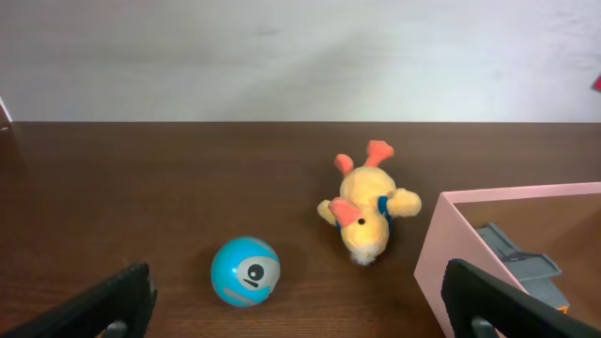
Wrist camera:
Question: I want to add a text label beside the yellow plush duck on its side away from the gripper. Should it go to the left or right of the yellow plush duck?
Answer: right

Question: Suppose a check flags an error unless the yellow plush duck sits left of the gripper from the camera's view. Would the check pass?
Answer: no

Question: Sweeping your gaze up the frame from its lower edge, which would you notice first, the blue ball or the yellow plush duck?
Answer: the blue ball

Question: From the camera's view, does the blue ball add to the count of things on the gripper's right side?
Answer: no

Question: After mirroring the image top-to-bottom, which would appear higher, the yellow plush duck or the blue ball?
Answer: the blue ball

